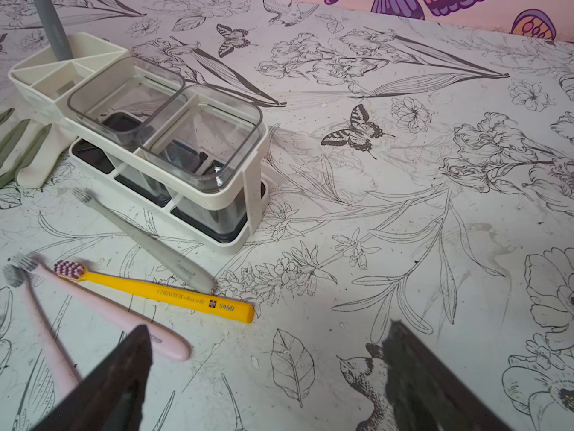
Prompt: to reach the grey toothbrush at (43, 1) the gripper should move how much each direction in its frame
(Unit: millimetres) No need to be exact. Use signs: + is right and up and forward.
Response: -189, 103, 211

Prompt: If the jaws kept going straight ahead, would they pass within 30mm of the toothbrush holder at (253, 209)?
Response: No.

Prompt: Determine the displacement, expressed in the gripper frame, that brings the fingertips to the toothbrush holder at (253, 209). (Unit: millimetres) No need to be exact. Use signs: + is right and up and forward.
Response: -15, -51, 156

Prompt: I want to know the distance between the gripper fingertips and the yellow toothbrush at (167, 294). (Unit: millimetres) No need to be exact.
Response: 182

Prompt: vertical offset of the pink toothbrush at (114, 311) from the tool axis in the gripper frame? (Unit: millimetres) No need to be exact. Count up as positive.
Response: -116

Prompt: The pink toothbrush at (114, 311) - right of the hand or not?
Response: No.

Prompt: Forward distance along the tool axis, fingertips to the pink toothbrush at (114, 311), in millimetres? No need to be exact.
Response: 107

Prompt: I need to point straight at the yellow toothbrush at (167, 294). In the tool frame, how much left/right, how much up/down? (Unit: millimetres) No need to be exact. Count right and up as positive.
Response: -89, -107

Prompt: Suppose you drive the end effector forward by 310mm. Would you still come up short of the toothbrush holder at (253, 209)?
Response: No.

